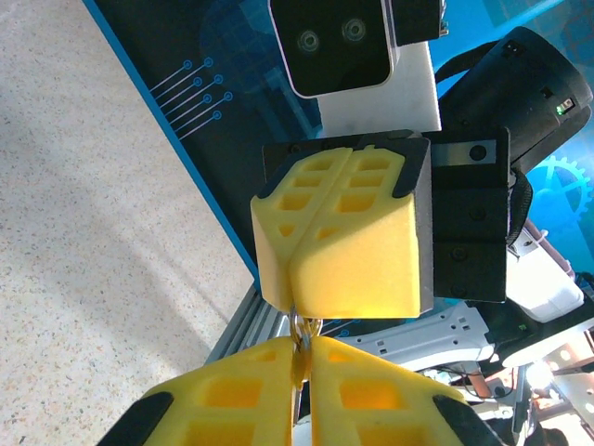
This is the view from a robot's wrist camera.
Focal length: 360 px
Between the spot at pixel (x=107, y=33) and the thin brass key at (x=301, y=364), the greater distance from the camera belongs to the spot at pixel (x=107, y=33).
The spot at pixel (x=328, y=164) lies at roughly 4.9 inches from the camera.
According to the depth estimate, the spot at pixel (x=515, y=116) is 7.1 inches from the camera.
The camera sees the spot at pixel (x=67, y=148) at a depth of 17.2 inches.
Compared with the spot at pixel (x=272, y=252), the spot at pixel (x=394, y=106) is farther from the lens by 2.3 inches.
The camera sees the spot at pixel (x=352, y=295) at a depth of 3.5 inches.
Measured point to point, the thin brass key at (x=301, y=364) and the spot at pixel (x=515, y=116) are 6.7 inches apart.
